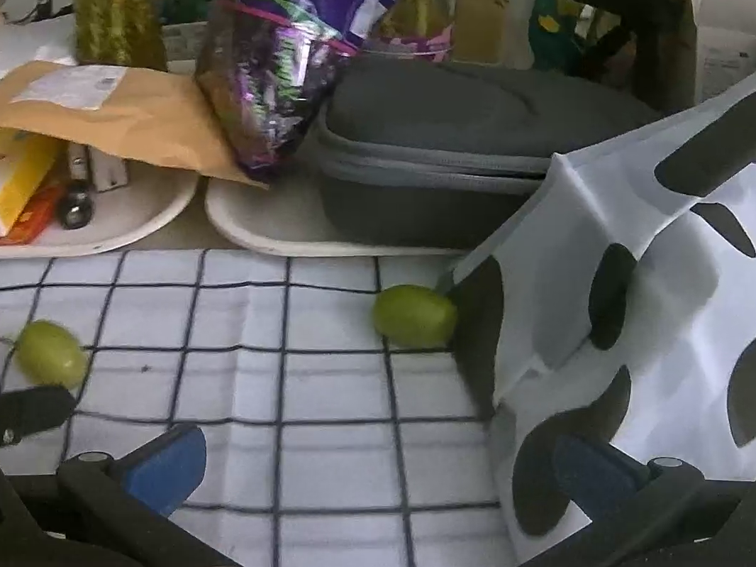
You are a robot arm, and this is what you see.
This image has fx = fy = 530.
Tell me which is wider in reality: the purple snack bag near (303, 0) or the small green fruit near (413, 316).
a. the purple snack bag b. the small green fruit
a
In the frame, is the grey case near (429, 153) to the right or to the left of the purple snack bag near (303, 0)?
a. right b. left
a
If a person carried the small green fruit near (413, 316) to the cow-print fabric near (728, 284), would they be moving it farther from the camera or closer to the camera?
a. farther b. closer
b
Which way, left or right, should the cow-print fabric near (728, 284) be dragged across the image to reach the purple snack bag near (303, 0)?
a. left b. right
a
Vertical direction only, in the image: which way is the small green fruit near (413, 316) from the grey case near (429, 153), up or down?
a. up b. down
b
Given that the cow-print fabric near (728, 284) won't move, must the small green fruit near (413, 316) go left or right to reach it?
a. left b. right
b
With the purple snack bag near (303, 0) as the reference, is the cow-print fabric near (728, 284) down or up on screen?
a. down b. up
a
